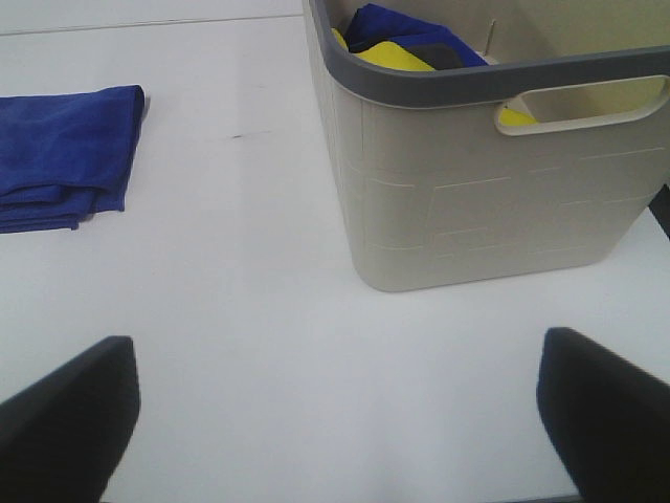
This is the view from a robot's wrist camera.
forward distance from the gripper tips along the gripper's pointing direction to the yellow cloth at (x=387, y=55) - 41.3 centimeters
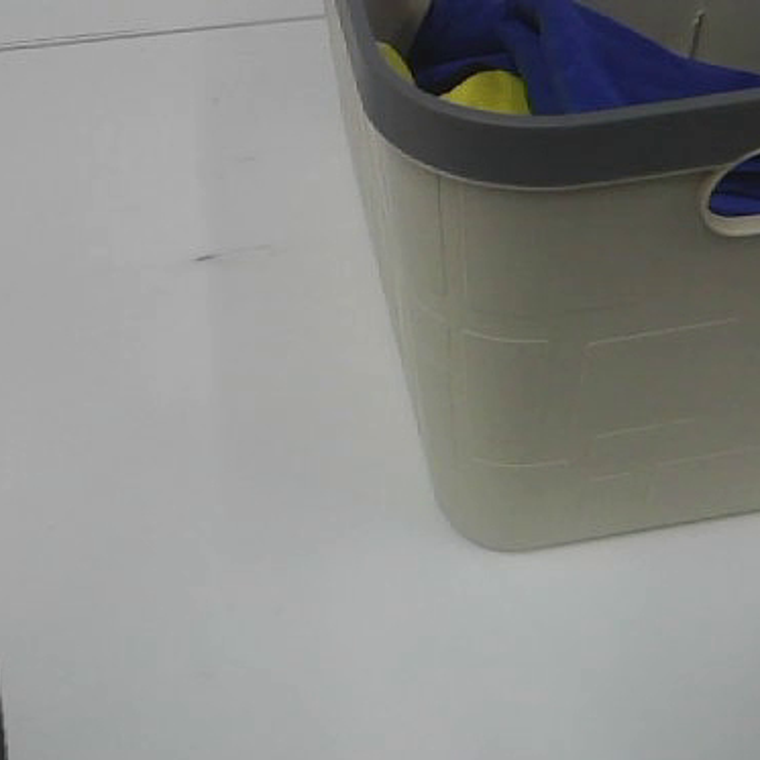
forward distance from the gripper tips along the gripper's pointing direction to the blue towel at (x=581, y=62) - 40.3 centimeters
